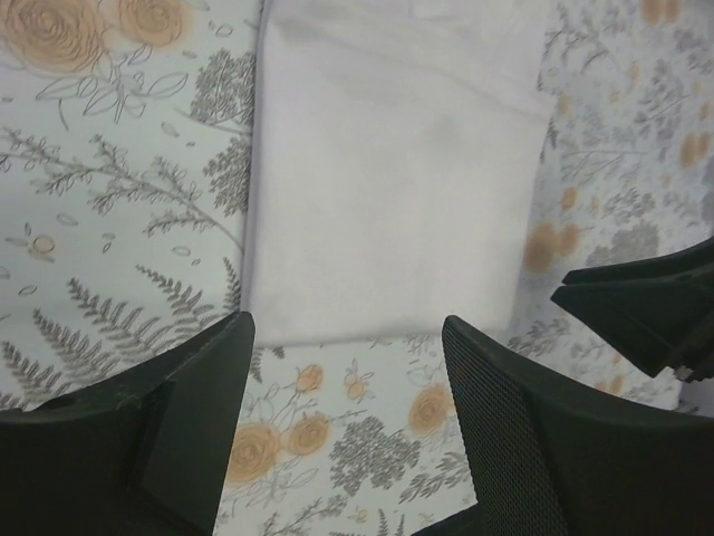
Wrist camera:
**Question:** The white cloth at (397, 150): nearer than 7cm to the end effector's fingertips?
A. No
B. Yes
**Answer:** A

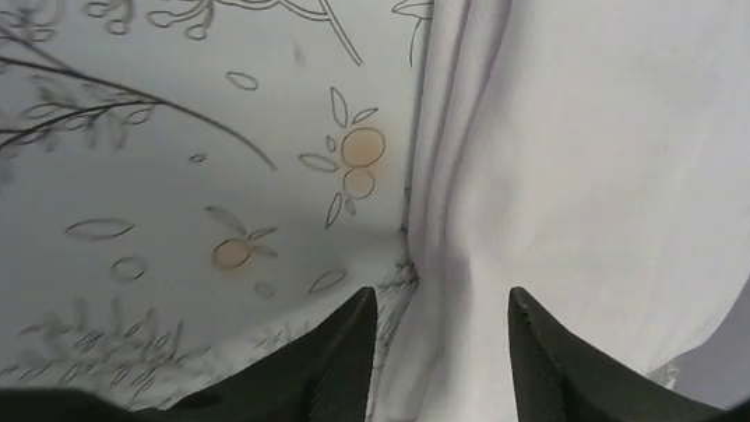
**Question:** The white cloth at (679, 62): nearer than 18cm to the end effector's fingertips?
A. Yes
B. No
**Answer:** A

